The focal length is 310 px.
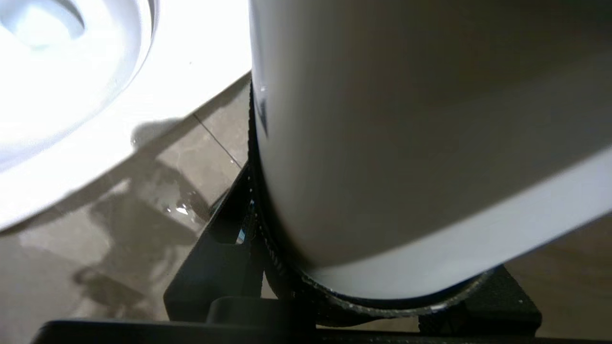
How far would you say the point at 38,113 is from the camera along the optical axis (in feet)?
1.159

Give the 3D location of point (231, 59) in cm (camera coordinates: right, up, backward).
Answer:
(-8.4, 12.6, -34.8)

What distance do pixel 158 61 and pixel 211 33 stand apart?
2.58 inches

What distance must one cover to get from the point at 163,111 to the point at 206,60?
0.243ft

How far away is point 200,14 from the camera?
0.329 metres

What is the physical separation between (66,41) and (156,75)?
223 millimetres

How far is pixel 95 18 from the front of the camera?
0.405 meters

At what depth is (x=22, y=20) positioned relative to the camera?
1.305ft

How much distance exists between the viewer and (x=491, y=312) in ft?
0.226

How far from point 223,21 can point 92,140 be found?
0.184 metres

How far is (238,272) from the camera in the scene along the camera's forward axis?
0.244 ft

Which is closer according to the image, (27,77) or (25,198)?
(25,198)

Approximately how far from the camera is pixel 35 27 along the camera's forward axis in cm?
40.6

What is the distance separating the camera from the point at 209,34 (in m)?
0.335

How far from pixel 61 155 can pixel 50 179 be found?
0.073ft

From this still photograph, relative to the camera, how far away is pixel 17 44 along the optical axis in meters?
0.391

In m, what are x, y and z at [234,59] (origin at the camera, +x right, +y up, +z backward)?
(-0.082, 0.127, -0.350)

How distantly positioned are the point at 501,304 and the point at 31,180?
1.122ft

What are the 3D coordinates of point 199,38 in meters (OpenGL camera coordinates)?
(-0.115, 0.143, -0.331)
